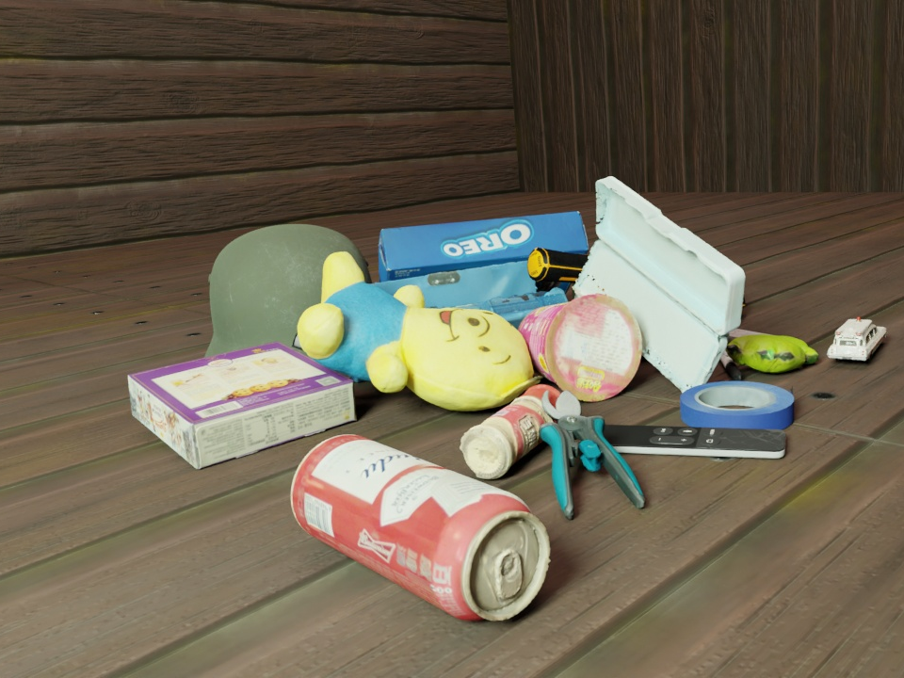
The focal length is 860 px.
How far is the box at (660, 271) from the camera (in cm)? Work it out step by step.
Endpoints: (595, 215), (741, 320)
Actual span: about 16.6 cm
Span in pixels = sqrt((741 - 595)^2 + (320 - 215)^2) = 180 px
Distance from the camera = focal length * actual span / span in pixels = 860 * 16.6 / 180 = 79.3 cm
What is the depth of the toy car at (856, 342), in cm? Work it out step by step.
Endpoints: (827, 356), (886, 328)
Actual span: about 6.6 cm
Span in pixels = sqrt((886 - 827)^2 + (356 - 328)^2) = 65 px
Distance from the camera = focal length * actual span / span in pixels = 860 * 6.6 / 65 = 87.3 cm
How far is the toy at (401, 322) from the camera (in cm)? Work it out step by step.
Endpoints: (320, 291), (539, 381)
Actual span: about 21.2 cm
Span in pixels = sqrt((539 - 320)^2 + (381 - 291)^2) = 237 px
Distance from the camera = focal length * actual span / span in pixels = 860 * 21.2 / 237 = 76.9 cm
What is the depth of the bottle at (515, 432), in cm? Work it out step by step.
Endpoints: (463, 458), (560, 392)
Actual span: about 8.9 cm
Span in pixels = sqrt((560 - 463)^2 + (458 - 392)^2) = 117 px
Distance from the camera = focal length * actual span / span in pixels = 860 * 8.9 / 117 = 65.4 cm
